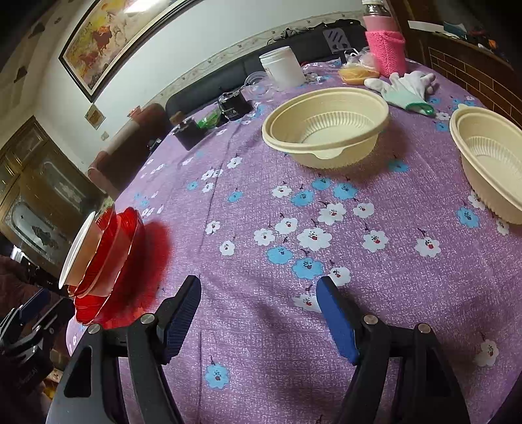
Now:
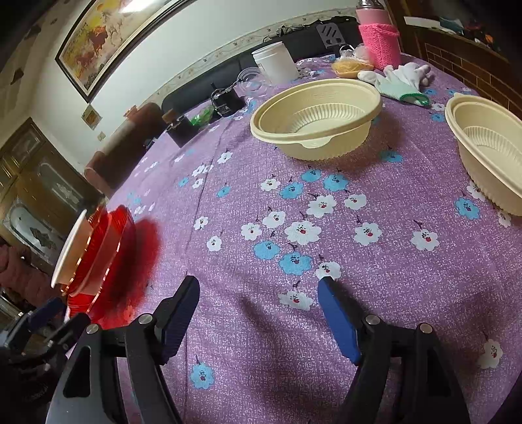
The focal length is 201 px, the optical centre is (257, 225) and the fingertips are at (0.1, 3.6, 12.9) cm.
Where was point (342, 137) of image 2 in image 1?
[353, 148]
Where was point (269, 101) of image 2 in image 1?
[279, 108]
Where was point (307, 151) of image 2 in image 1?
[319, 161]
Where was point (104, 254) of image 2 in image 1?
[114, 256]
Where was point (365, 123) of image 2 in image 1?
[375, 134]
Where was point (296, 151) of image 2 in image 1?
[308, 160]
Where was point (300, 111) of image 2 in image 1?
[309, 118]
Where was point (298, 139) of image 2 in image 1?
[310, 149]
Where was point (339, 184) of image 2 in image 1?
[348, 193]
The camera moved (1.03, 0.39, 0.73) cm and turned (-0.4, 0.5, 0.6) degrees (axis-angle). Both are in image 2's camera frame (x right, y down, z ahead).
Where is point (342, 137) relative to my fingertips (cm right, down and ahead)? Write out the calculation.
Same point in image 1: (353, 148)
Lens distortion: too large to triangulate
Depth ≈ 13.9 cm
Right of the camera ≈ 6.8 cm
Down from the camera ≈ -7.0 cm
From the fingertips = (right, down, depth) − fingertips = (6.8, -7.0, 13.9) − (0.1, 3.6, 12.9) = (6.7, -10.6, 1.0) cm
Would the fingertips close on that exact spot? no
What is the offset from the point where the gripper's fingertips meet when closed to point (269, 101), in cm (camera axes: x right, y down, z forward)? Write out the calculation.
Same point in image 1: (279, 108)
Lens distortion: too large to triangulate
Depth ≈ 22.1 cm
Right of the camera ≈ 1.5 cm
Down from the camera ≈ -15.8 cm
From the fingertips = (right, down, depth) − fingertips = (1.5, -15.8, 22.1) − (0.1, 3.6, 12.9) = (1.4, -19.4, 9.2) cm
Would the fingertips close on that exact spot? no
